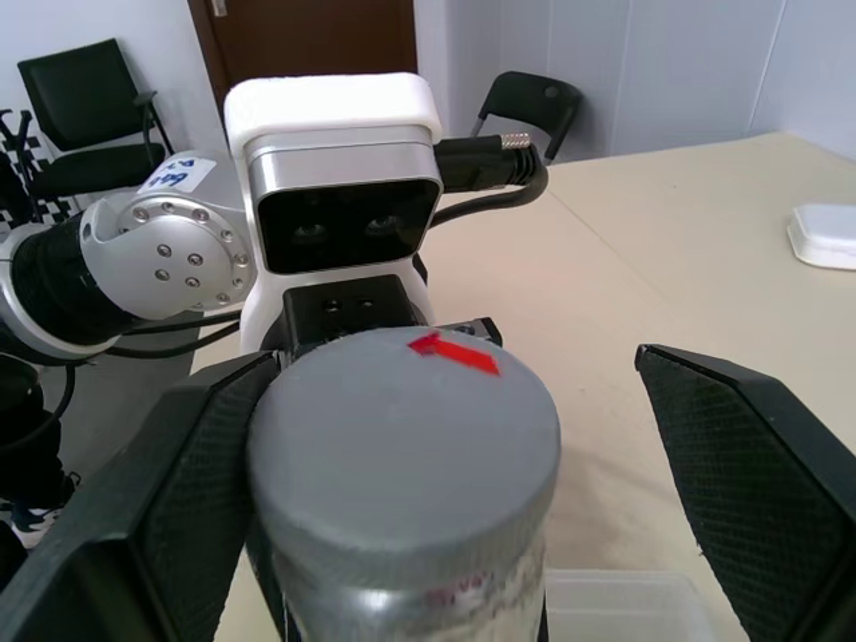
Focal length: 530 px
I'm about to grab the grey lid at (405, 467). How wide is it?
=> 4.5 centimetres or so.
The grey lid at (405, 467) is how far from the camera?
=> 7.2 centimetres.
